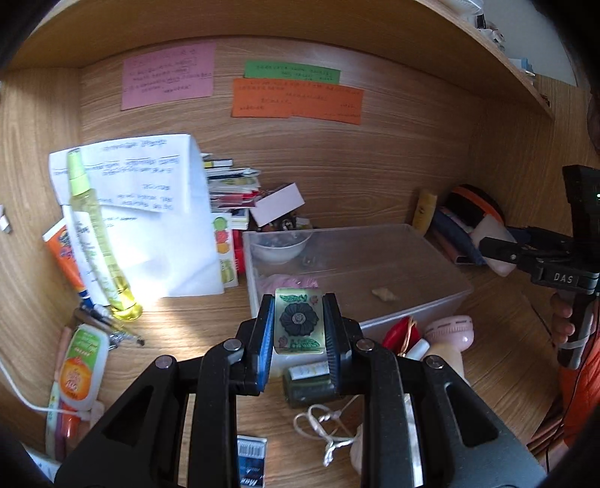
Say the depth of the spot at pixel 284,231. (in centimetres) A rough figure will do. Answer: That's 30 cm.
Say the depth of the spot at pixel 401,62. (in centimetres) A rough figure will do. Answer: That's 28 cm.
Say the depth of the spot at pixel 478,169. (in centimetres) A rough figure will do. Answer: That's 40 cm.
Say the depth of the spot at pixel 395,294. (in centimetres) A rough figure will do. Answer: That's 31 cm.
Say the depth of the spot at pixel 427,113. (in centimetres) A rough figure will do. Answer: That's 36 cm.
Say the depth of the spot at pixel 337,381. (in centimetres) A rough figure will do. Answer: That's 7 cm.
